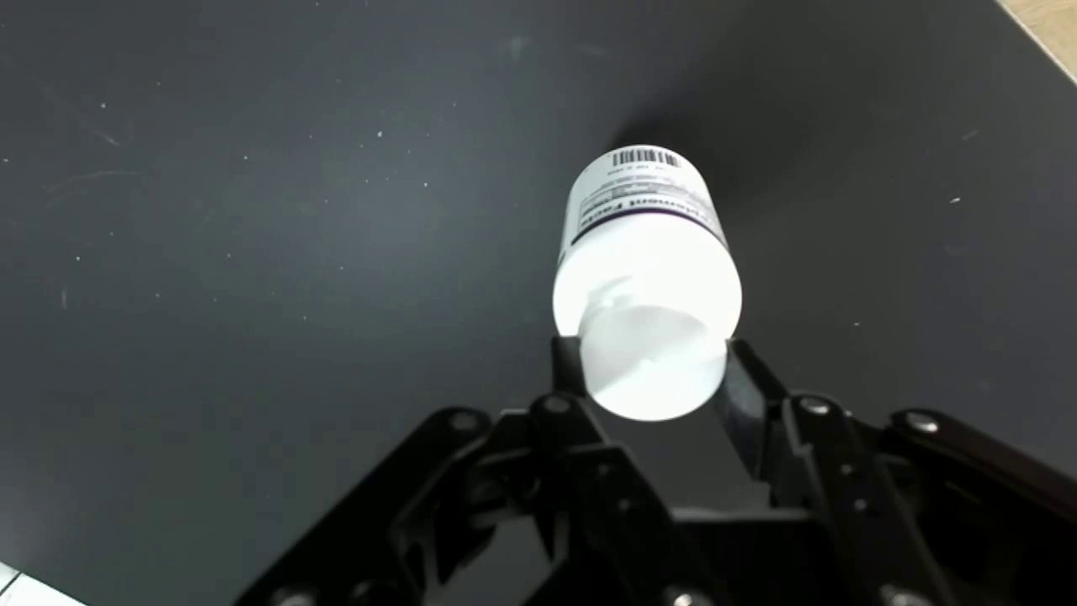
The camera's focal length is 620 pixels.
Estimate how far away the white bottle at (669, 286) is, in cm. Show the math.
Physical span ≈ 5.2 cm
Opposite edges: (557, 268), (741, 299)
Apparent span = sqrt((741 - 557)^2 + (299 - 268)^2) = 187 px
Depth = focal length * physical span / apparent span = 620 * 5.2 / 187 = 17.2 cm
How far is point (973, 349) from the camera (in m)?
0.293
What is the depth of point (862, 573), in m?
0.074
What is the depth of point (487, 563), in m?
0.423
